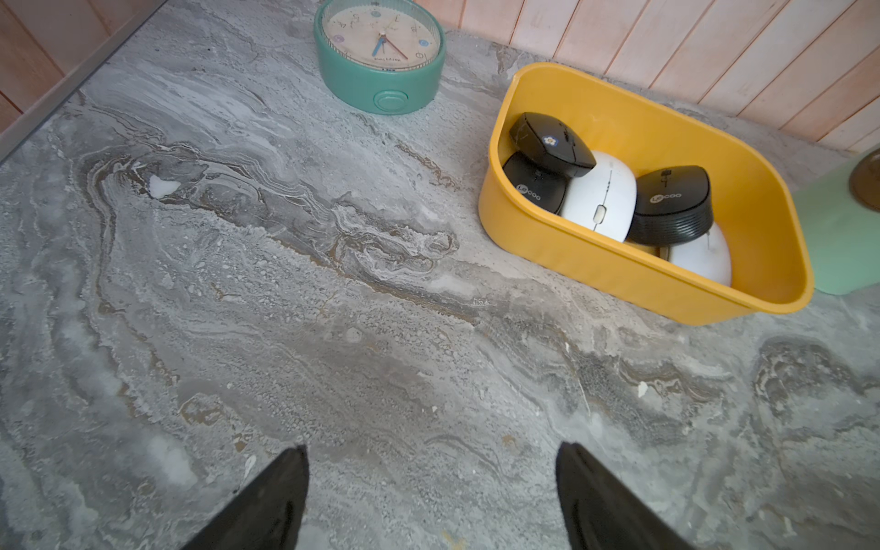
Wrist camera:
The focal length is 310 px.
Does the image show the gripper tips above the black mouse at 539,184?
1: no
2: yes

1

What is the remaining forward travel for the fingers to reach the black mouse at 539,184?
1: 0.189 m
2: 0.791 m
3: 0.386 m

1

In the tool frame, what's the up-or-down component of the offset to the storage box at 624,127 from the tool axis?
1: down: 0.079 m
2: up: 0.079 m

2

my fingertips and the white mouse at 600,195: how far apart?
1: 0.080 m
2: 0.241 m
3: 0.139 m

2

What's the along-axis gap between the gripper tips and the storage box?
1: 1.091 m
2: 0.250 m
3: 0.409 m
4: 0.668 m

2

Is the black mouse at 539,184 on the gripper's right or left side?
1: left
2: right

2

